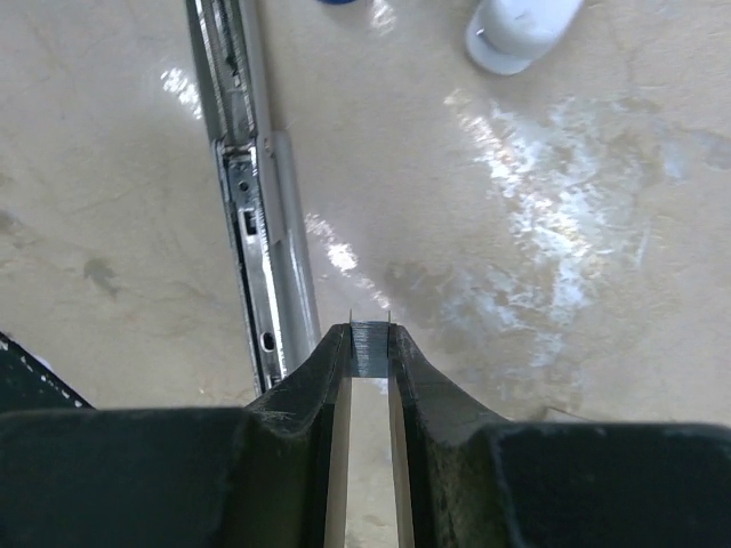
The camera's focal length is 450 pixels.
**Question:** From this vantage point, how far off is the point at (523, 121)? I need it in cm. Number only.
**Answer:** 19.7

**Question:** Could you check if the point at (488, 432) is closer to the camera than 1.9 centimeters?
**Answer:** no

**Question:** Next, the distance between the point at (119, 200) and the point at (687, 393). I need it in cm. Number only.
**Answer:** 30.5

